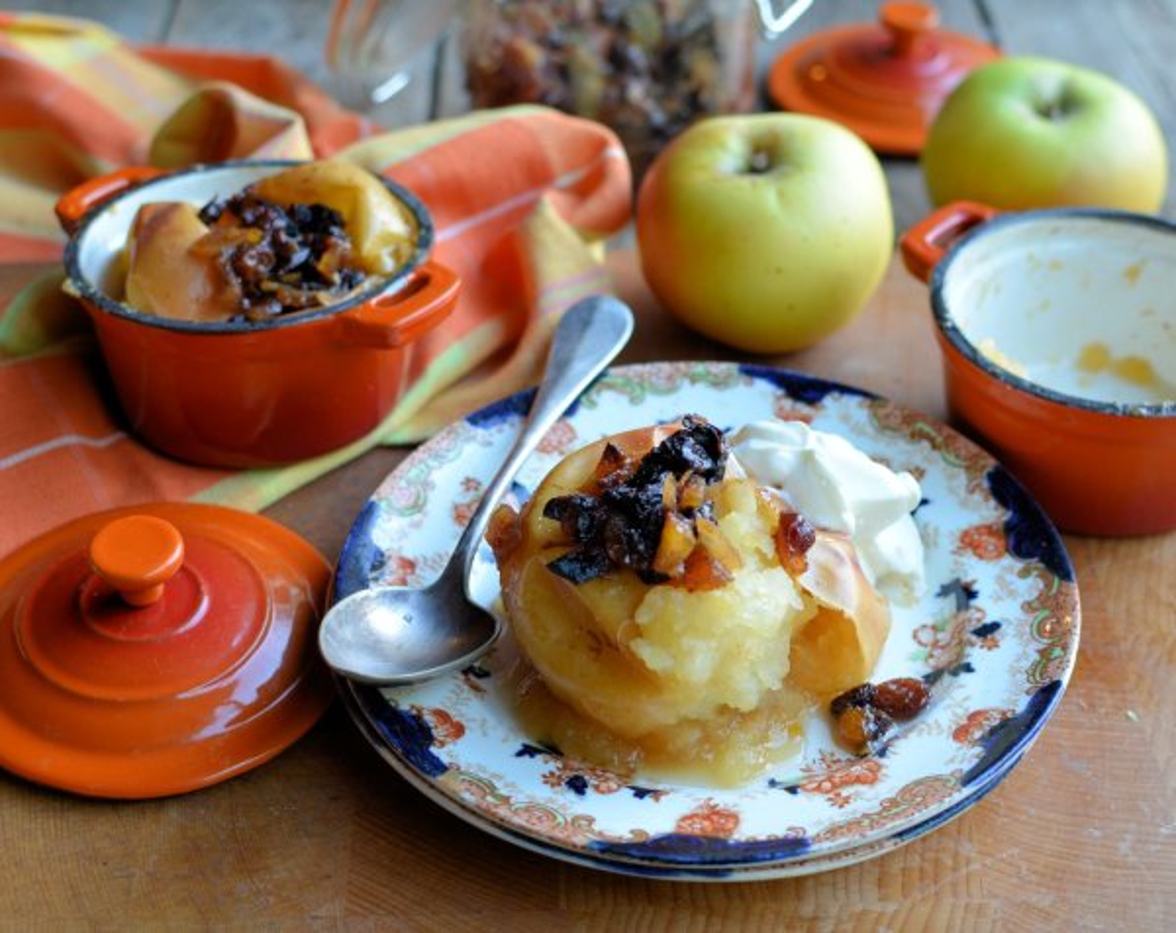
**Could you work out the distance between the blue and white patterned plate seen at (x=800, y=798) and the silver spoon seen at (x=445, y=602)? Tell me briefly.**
approx 10.9 cm

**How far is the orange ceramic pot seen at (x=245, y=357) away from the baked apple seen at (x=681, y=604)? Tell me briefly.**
roughly 16.3 cm

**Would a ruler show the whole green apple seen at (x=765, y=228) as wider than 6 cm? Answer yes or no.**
yes

